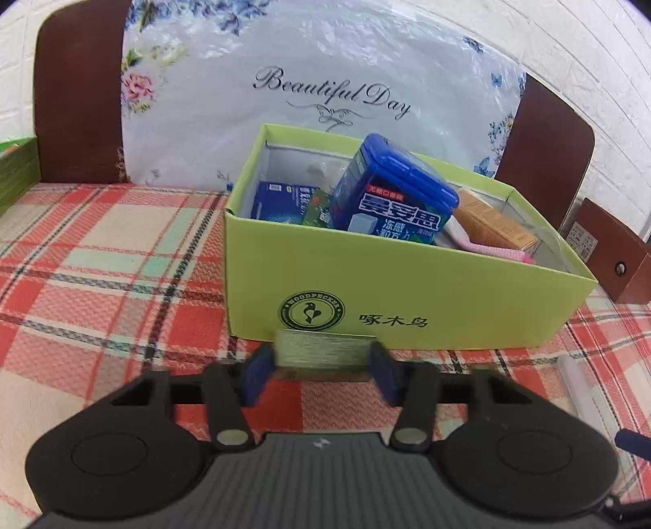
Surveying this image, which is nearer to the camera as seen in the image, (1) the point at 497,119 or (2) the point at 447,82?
(2) the point at 447,82

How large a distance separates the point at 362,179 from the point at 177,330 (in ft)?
0.457

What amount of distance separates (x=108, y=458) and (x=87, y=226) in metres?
0.266

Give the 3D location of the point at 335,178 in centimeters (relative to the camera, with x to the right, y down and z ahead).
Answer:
(1.3, -8.9, 26.7)

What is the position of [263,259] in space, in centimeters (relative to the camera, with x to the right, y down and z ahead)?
(-2.6, -0.7, 13.5)

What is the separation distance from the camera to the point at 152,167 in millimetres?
302

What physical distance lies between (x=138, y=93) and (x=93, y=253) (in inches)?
7.19

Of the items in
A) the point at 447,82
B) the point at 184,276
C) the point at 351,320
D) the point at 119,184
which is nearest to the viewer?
the point at 351,320

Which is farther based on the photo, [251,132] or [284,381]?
[251,132]

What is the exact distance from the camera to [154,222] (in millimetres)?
248

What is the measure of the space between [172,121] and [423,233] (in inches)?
11.25

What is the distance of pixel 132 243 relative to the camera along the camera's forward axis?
0.721 feet

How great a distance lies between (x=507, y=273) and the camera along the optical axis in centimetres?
14.9

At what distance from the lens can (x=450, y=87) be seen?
274mm

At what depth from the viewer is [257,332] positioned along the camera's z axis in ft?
0.561

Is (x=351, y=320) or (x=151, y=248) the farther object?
(x=151, y=248)

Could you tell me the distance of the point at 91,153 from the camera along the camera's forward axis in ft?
0.893

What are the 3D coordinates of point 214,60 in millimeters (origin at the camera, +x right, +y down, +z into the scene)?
(-108, -217, 235)

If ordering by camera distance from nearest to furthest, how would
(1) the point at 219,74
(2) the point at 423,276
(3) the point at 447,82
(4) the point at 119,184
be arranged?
(2) the point at 423,276 → (1) the point at 219,74 → (3) the point at 447,82 → (4) the point at 119,184

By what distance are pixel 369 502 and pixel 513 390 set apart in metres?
0.055

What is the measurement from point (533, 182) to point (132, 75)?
0.546 m

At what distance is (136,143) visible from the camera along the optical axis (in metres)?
0.278

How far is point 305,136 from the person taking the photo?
0.242 m
